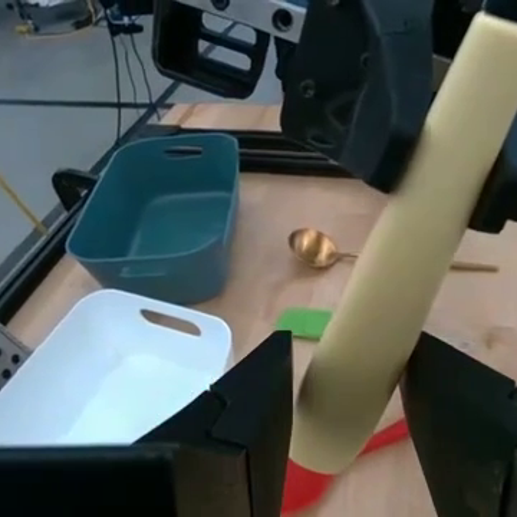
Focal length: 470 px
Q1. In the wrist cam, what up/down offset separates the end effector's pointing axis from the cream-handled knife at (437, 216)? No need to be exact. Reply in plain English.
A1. Looks like 4 cm up.

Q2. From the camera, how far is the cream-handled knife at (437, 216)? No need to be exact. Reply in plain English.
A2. Depth: 7 cm.

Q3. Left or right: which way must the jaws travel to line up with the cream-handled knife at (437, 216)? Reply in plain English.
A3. For the cream-handled knife at (437, 216), it's right.

